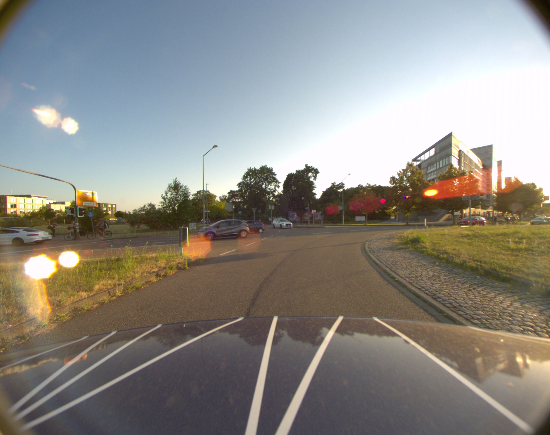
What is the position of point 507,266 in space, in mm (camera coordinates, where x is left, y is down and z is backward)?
(-5933, 1189, -4953)

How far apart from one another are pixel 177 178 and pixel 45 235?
1592cm

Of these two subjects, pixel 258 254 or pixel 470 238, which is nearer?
pixel 258 254

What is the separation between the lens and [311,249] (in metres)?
9.88

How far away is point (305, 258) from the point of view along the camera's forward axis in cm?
782

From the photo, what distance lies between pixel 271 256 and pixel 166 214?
24.8m

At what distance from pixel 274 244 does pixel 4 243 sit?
66.7 feet

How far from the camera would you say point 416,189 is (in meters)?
38.8

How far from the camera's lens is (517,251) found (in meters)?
6.54

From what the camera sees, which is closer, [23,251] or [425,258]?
[425,258]

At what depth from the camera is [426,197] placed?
1462 inches

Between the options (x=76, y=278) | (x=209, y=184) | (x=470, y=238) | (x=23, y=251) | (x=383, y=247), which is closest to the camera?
(x=76, y=278)

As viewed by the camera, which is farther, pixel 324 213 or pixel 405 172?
pixel 324 213

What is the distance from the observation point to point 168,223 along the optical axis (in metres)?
29.5

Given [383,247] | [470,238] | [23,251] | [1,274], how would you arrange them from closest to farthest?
[1,274], [383,247], [470,238], [23,251]

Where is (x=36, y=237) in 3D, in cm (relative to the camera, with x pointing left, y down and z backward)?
(1853, 141, -1493)

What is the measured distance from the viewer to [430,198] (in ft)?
120

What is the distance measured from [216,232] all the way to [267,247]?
18.1 ft

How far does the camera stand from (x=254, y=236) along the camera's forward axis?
1810 centimetres

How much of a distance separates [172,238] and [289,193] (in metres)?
38.8

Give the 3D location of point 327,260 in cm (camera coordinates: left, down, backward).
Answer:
(-194, 152, -724)

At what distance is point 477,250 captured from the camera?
285 inches

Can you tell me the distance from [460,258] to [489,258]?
704 mm
